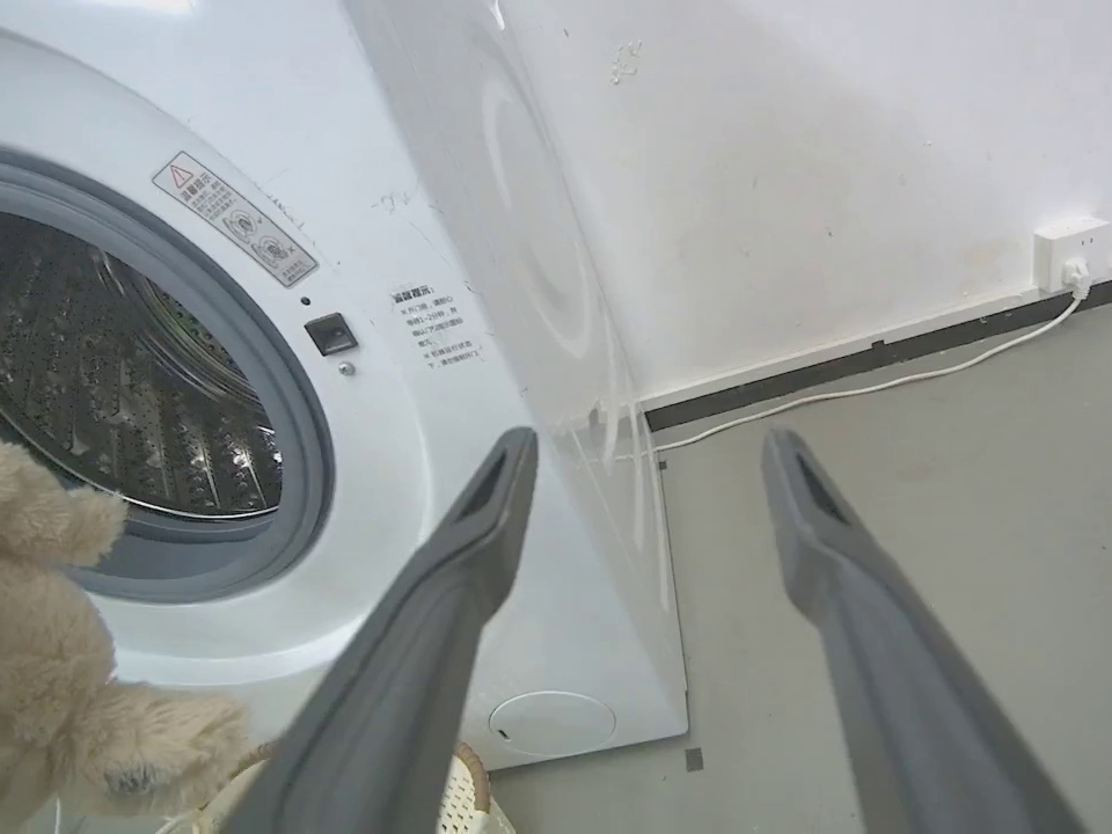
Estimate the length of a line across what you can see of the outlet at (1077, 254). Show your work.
True span ≈ 10.7 cm
Edge pixels: (1033, 254), (1107, 254)
Span in the image = 1107 - 1033 = 74 px
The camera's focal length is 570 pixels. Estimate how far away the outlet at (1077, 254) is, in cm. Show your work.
Depth = focal length * true span / span in the image = 570 * 10.7 / 74 = 82.4 cm
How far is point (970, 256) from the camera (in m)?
0.840
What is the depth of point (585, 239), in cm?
82.8
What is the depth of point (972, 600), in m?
0.579
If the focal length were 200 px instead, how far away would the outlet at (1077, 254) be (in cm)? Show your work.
Depth = focal length * true span / span in the image = 200 * 10.7 / 74 = 28.9 cm
